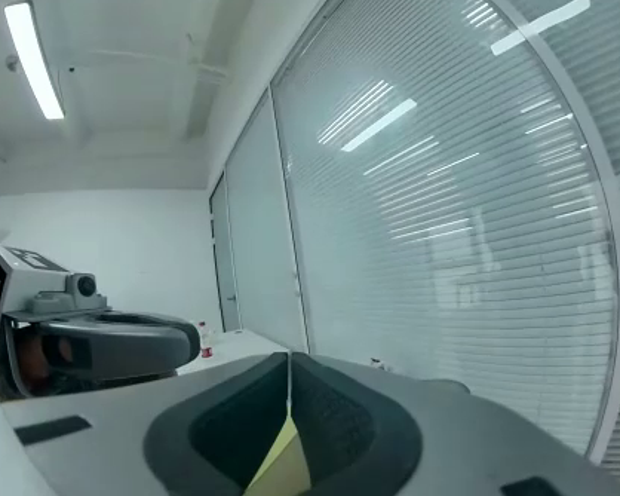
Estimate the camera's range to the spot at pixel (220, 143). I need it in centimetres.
217.6 centimetres

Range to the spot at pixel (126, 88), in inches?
67.4 inches

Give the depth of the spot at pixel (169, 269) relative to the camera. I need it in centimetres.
249.7 centimetres

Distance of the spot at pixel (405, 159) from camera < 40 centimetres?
no

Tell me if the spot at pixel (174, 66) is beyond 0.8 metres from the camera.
yes

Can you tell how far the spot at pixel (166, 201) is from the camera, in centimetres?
256.7 centimetres

